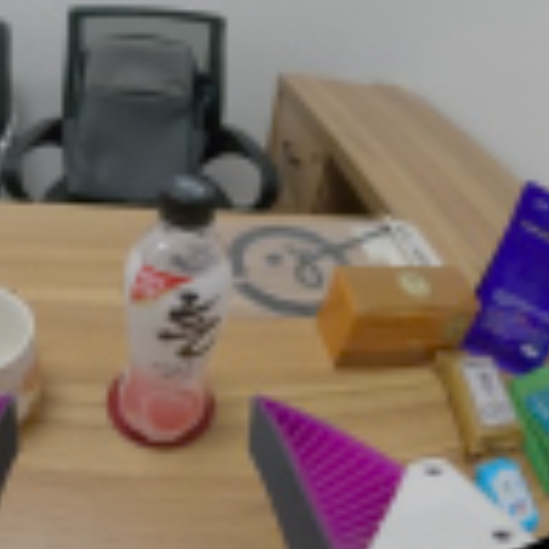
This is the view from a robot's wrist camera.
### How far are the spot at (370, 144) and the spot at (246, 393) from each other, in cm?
About 70.5 cm.

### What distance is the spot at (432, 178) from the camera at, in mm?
About 917 mm.

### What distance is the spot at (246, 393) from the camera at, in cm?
About 43.1 cm.

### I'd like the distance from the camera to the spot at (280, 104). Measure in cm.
About 131.9 cm.

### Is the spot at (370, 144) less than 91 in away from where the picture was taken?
Yes.

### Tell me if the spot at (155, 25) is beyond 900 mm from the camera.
Yes.

